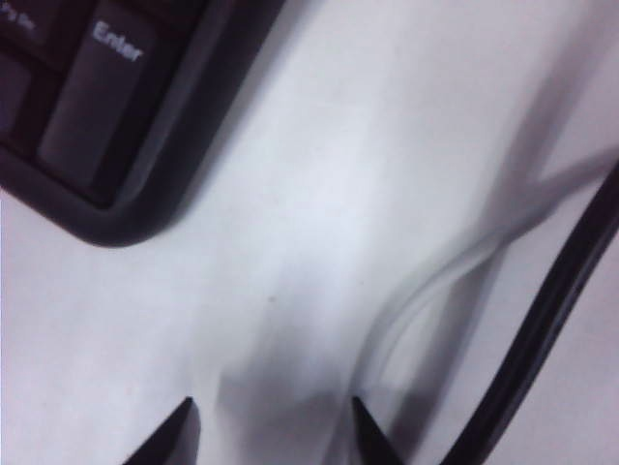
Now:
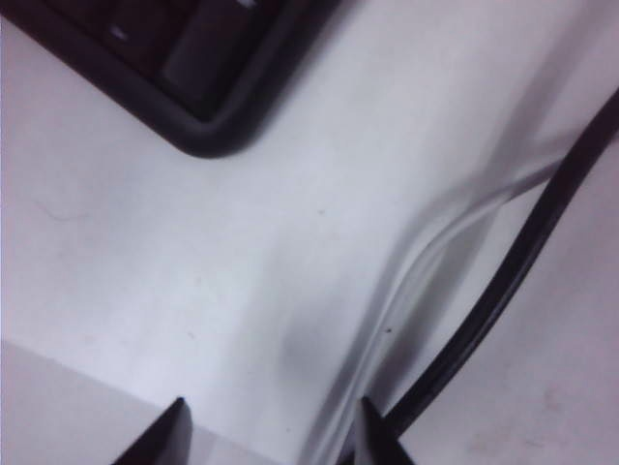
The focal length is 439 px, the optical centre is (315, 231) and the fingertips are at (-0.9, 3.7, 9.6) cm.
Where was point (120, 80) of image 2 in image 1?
out of view
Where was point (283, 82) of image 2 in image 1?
[202, 148]
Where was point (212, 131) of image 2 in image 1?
[114, 217]
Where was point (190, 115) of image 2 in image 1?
[83, 201]
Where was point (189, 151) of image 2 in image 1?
[93, 242]
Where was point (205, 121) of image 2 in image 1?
[104, 207]
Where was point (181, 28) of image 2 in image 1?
[55, 95]
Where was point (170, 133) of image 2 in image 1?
[69, 223]
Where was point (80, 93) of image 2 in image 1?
out of view
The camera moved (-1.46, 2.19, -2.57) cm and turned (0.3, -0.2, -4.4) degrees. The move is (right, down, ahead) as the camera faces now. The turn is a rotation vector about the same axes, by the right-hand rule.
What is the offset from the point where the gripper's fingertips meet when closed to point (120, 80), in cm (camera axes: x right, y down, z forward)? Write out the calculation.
Same point in image 1: out of view, so can't triangulate
Depth ≈ 12.2 cm
Right of the camera = (x - centre x) · depth / focal length = (120 - 315) · 12.2 / 439 = -5.4 cm
Down from the camera = (y - centre y) · depth / focal length = (80 - 231) · 12.2 / 439 = -4.2 cm
From the fingertips = (right, down, depth) - fingertips = (-5.4, -4.2, 12.2) - (-0.9, 3.7, 9.6) = (-4.5, -7.9, 2.6) cm
Between the fingers? no
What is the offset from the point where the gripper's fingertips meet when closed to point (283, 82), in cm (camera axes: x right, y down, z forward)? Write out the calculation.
Same point in image 1: (202, 148)
Lens distortion: small
Corrected for the turn = (202, 148) rotated by (-0.3, 0.2, 4.4) degrees = (210, 142)
Shift in x = 210 - 283 = -73 px
Pixels from centre = 210 - 315 = -105 px
Depth = (focal length · move right - pixels from centre · move ahead) / shift = (439 · (-1.46) - (-105) · (-2.57)) / (-73) = (-640.94 - 269.85) / (-73) = -910.79 / (-73) = 12.5 cm
Right of the camera = (x - centre x) · depth / focal length = (283 - 315) · 12.5 / 439 = -0.9 cm
Down from the camera = (y - centre y) · depth / focal length = (82 - 231) · 12.5 / 439 = -4.2 cm
From the fingertips = (right, down, depth) - fingertips = (-0.9, -4.2, 12.5) - (-0.9, 3.7, 9.6) = (0.0, -7.9, 2.9) cm
Between the fingers? no
